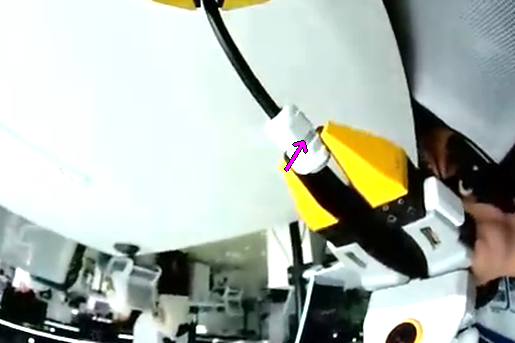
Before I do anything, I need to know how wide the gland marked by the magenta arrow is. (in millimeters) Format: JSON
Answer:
{"estimate_mm": 18}
